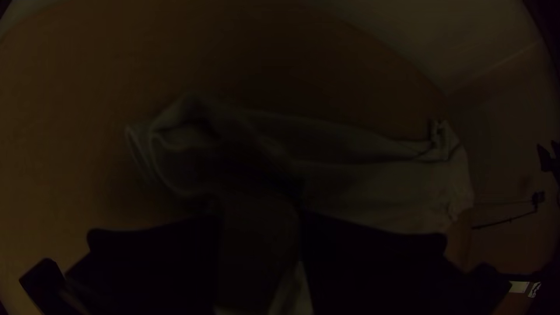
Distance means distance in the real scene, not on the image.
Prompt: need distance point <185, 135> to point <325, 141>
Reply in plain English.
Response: Straight line: 9.9 cm.

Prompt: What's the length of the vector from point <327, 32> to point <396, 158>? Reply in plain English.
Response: They're about 17.9 cm apart.

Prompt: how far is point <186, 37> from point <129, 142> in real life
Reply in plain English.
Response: My estimate is 9.5 cm.

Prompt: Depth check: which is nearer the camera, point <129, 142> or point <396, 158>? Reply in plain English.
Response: That's point <129, 142>.

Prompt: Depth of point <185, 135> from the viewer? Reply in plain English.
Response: Around 10.8 cm.

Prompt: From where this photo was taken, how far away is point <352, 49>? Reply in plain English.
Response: 23.0 cm or so.

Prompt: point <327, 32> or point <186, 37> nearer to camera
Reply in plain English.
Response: It's point <186, 37>.

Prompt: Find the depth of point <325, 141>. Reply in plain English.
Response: The camera is 14.9 cm from point <325, 141>.

